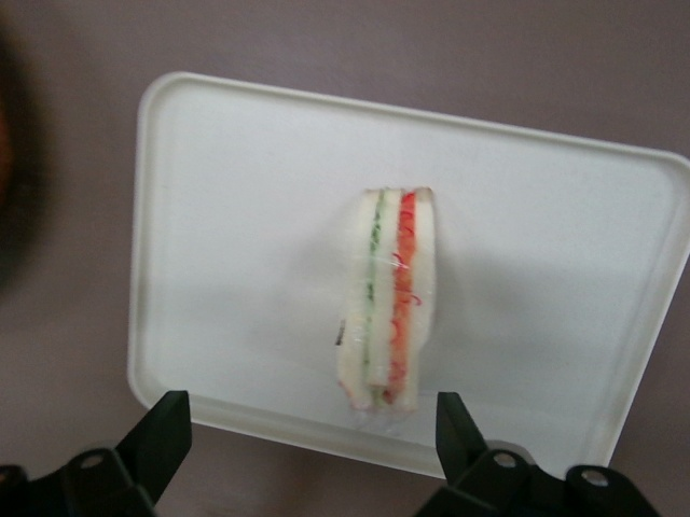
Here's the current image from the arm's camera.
> Not the length, the width: how wide is the sandwich seen at column 390, row 303? Use cm. A rough figure will do.
5
> Give the depth of the tray seen at column 238, row 215 relative to the camera. Use cm. A rough figure will do.
31
> Please tell me the depth of the sandwich seen at column 390, row 303 as seen from the camera. Use cm. A rough figure will do.
24
> How long do you think the sandwich seen at column 390, row 303 is? Use cm. A rough figure will do.
14
